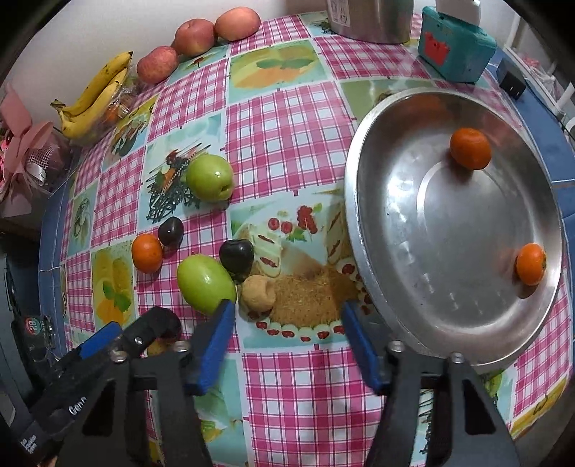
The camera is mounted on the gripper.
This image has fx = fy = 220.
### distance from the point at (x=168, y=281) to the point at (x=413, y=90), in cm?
28.5

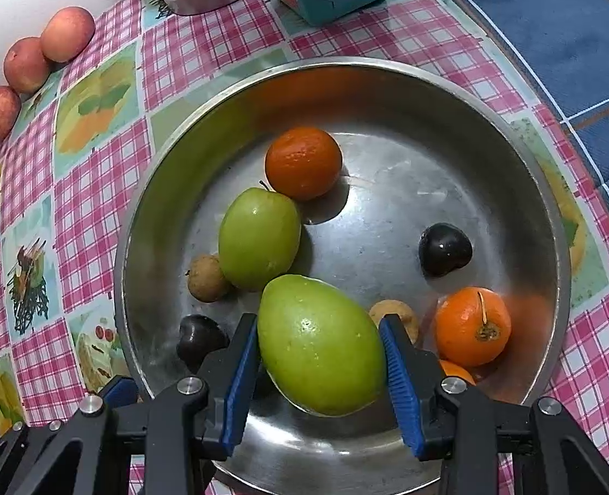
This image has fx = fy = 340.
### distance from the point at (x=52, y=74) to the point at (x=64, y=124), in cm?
14.4

